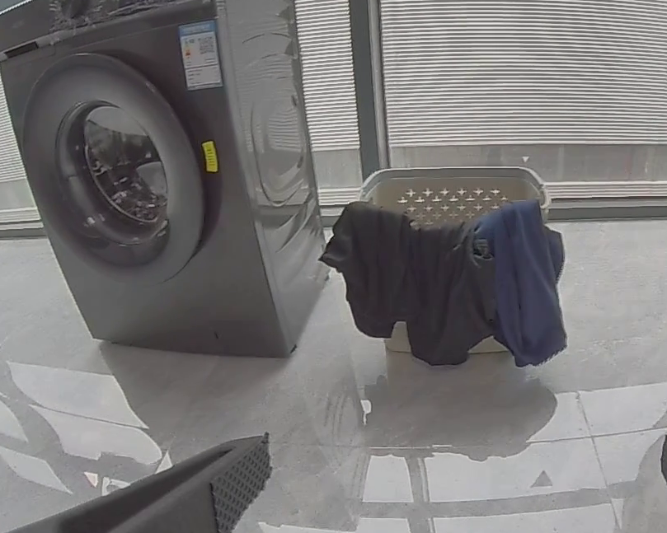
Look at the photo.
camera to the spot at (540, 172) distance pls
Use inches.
~54.5 in

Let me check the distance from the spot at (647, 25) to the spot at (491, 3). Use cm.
~54.7 cm

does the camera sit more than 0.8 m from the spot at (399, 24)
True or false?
true

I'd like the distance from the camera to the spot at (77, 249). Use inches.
~37.2 in

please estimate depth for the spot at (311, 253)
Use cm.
~111.0 cm

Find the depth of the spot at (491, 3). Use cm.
~114.1 cm

